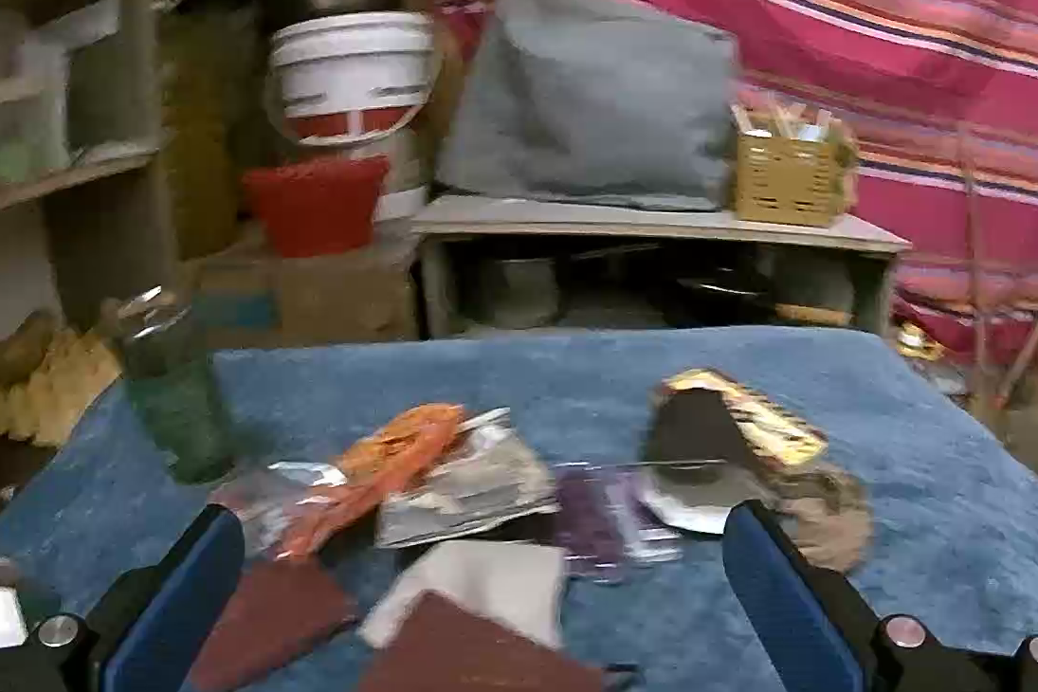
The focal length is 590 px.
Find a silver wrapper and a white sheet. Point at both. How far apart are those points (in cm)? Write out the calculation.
Silver wrapper: at (469, 490), depth: about 29.5 cm
White sheet: at (480, 580), depth: about 24.0 cm
Difference in the image plane: about 2.8 cm
Depth difference = 29.5 - 24.0 = 5.5 cm
Distance = sqrt(difference in the image plane^2 + depth difference^2) = sqrt(2.8^2 + 5.5^2) = 6.2 cm
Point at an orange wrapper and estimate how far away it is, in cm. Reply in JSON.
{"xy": [384, 472], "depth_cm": 30.5}
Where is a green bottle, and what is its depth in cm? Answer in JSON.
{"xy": [176, 395], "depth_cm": 29.0}
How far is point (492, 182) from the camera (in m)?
0.964
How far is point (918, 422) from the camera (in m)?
0.343
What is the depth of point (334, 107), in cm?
89.4
